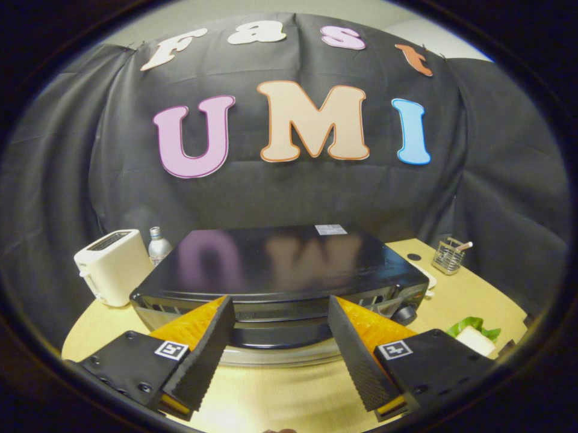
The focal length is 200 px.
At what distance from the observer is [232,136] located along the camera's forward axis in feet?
1.76

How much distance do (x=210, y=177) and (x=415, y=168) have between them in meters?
0.74

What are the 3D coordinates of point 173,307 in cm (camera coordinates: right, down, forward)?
(-11.7, 10.4, 15.3)

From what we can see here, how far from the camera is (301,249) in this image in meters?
0.26

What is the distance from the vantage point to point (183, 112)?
0.49 meters

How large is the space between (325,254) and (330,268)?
38 mm

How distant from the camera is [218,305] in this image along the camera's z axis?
0.398ft

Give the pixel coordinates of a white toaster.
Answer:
[110, 266]

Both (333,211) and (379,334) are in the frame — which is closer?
(379,334)

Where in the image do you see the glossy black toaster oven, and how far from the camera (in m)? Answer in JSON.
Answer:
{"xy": [277, 270], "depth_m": 0.208}

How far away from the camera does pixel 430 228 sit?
73.9 centimetres

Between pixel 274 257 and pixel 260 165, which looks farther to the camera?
pixel 260 165

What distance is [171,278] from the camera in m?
0.18

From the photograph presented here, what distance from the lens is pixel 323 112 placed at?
531 mm

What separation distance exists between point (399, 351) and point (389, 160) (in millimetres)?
696

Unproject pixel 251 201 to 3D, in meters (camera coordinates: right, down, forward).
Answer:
(-0.119, -0.056, 0.614)

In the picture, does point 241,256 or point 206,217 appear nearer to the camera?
point 241,256

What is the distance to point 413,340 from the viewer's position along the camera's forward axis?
59mm

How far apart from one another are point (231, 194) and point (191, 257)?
0.40m

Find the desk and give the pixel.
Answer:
(271,391)
